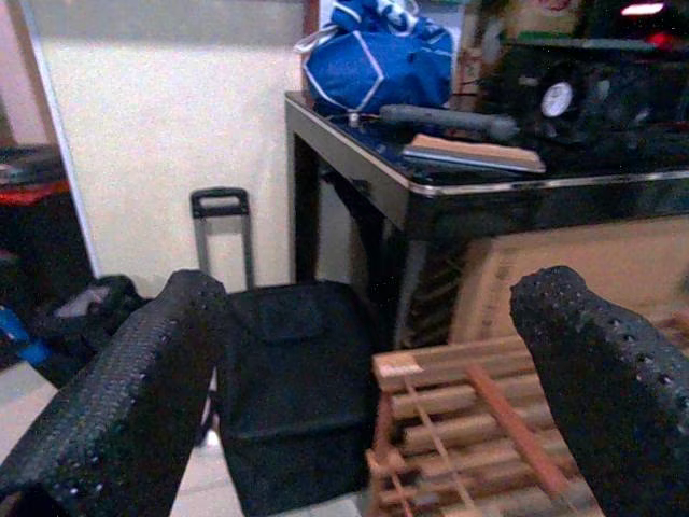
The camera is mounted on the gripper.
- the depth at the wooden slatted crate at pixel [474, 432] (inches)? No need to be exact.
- 18 inches
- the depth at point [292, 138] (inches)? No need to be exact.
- 41 inches
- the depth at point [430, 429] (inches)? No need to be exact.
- 18 inches
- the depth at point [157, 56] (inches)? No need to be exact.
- 39 inches
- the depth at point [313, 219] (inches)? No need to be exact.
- 47 inches
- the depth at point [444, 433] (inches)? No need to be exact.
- 18 inches
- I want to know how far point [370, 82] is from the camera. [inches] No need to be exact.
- 29 inches
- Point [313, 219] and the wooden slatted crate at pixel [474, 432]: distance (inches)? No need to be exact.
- 33 inches
